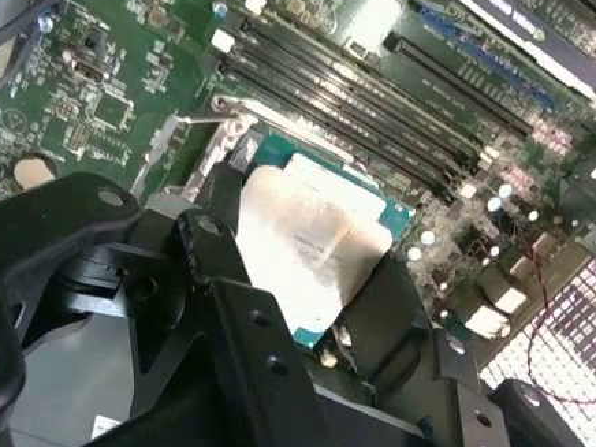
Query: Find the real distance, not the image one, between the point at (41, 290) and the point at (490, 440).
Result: 7.9 cm
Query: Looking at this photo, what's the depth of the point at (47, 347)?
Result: 24.3 cm
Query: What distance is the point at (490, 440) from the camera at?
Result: 8.9 cm
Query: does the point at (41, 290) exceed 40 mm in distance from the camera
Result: yes
